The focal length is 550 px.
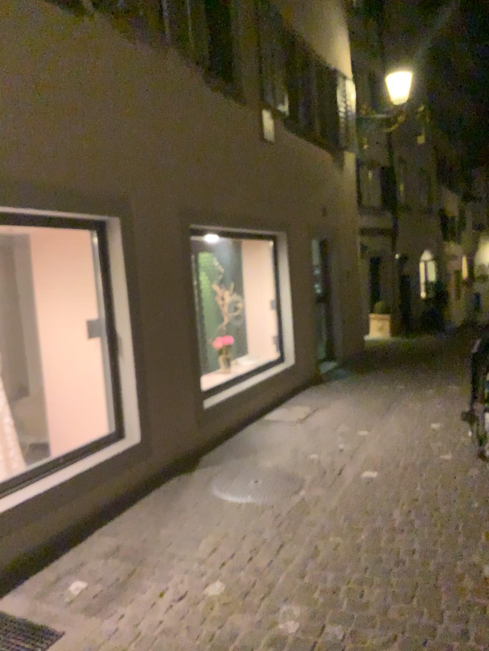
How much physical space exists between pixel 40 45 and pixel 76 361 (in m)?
2.22

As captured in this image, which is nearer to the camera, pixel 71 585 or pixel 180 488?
pixel 71 585

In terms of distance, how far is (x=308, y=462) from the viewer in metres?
4.39

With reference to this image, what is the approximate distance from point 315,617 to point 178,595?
0.70 m

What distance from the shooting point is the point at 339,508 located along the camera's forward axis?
350 cm

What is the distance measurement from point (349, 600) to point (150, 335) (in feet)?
8.50

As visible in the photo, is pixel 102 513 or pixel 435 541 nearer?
pixel 435 541

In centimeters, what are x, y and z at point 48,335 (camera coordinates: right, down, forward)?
(-154, 14, 433)

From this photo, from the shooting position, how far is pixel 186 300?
4871 mm

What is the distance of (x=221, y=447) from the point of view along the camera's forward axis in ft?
16.1

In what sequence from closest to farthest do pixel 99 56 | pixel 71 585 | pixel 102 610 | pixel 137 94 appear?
pixel 102 610
pixel 71 585
pixel 99 56
pixel 137 94

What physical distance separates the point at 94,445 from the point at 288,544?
5.45 feet

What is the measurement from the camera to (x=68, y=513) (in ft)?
11.4

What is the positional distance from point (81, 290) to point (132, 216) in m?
0.70

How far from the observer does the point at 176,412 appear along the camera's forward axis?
186 inches

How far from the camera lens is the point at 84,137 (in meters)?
3.74

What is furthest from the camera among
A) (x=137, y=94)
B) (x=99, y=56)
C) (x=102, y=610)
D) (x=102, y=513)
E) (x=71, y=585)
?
(x=137, y=94)

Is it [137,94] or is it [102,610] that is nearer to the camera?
[102,610]

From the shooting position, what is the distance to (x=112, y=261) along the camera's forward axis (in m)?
4.12

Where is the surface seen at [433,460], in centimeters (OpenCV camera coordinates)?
(144, 108, 415)

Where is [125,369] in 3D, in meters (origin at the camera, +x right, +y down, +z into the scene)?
(-0.90, 0.38, 4.16)

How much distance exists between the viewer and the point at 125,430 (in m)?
4.17

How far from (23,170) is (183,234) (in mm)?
1818
